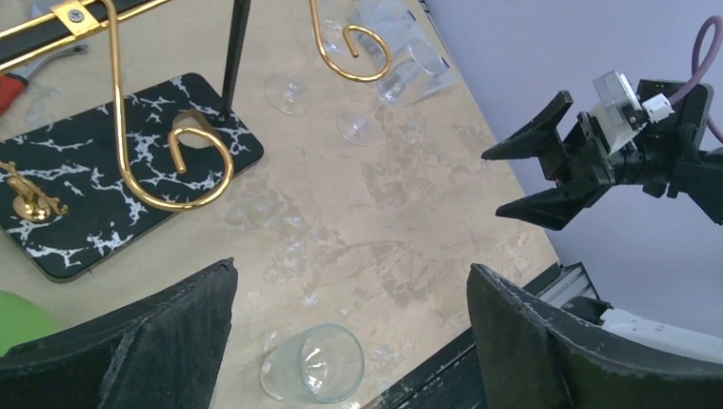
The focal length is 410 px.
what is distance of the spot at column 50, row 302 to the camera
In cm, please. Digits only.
37.1

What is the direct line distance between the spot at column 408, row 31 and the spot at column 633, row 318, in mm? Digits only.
618

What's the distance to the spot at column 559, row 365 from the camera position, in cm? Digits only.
7.5

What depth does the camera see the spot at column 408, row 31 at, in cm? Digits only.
79.1

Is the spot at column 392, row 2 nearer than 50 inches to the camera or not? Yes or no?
yes

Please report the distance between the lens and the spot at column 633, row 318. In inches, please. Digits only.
21.3

